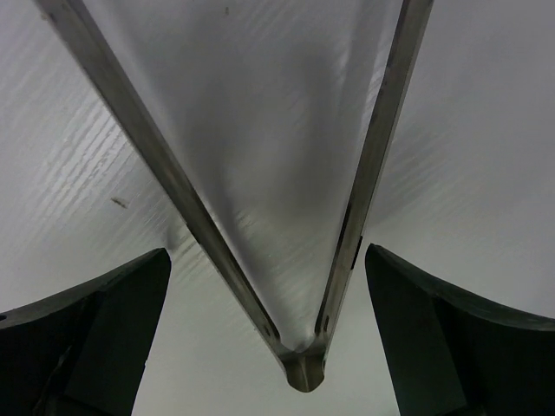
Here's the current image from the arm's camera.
How far back from the lens is point (144,128)? ~13.0 centimeters.
Distance, point (139,87) to point (144,128)? ~1.5 centimeters.
If I'm looking through this camera, how far away is point (333,139)? ~14.1 centimeters.
Compute the depth of point (525,79) in camera coordinates. ~13.8 centimeters.
how far between point (382,18) and point (490,341) ~10.9 centimeters.
Estimate the distance from the camera to point (480,354). ~6.6 centimeters.
distance camera point (382,18) ~12.1 centimeters.
